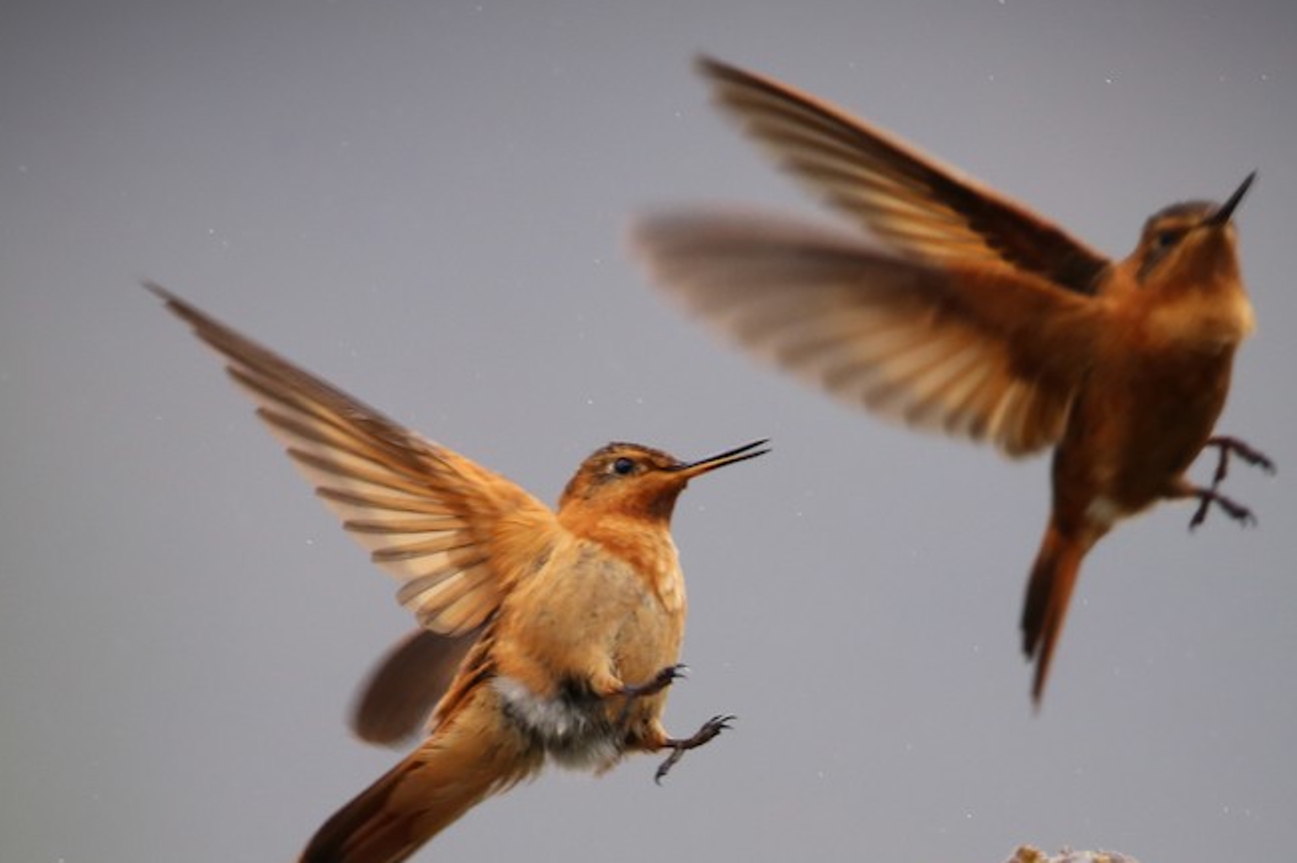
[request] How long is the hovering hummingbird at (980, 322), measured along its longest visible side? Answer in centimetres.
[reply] 11.0
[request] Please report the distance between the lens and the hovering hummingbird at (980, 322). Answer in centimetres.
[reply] 58.8
